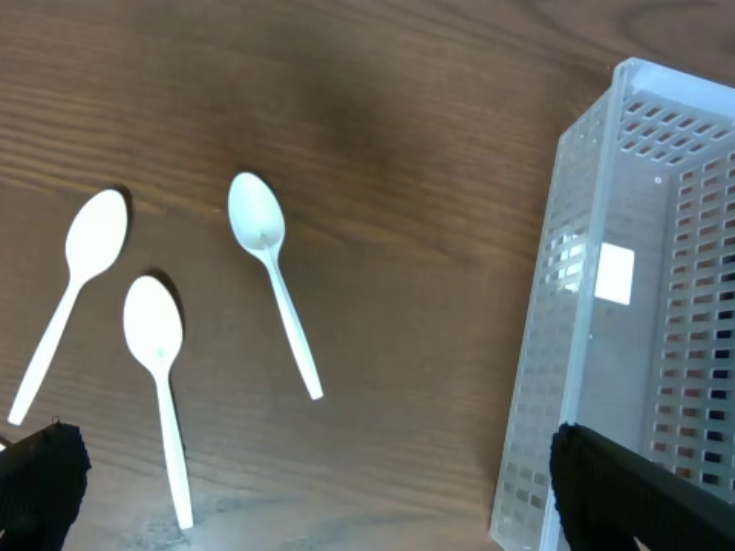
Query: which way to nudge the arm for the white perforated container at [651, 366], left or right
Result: Right
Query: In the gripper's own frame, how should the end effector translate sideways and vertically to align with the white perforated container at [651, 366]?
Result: 26.0 centimetres to the right, 15.6 centimetres down
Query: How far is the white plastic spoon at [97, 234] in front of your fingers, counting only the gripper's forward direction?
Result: About 25.4 centimetres
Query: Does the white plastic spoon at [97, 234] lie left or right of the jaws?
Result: Left
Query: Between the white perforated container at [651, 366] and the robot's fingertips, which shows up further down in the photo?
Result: The robot's fingertips
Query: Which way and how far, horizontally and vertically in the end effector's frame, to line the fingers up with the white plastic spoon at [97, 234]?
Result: 15.1 centimetres to the left, 5.4 centimetres down
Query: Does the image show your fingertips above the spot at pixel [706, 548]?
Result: Yes
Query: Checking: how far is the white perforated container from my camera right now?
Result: About 37.9 centimetres
